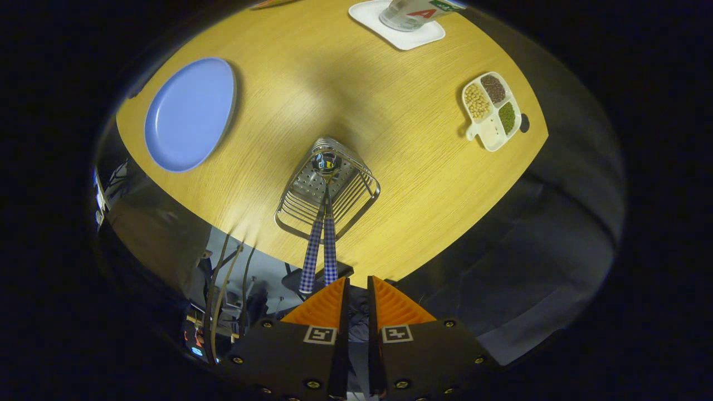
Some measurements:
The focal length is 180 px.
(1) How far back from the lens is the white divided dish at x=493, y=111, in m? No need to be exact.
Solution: 0.21 m
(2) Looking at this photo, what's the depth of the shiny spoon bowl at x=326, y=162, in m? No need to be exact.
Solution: 0.23 m
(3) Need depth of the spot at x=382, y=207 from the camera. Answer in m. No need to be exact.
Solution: 0.32 m
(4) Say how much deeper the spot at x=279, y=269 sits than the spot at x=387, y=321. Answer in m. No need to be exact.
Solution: 1.28 m
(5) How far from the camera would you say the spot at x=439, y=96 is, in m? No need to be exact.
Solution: 0.21 m
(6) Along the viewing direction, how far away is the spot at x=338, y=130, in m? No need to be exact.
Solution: 0.23 m
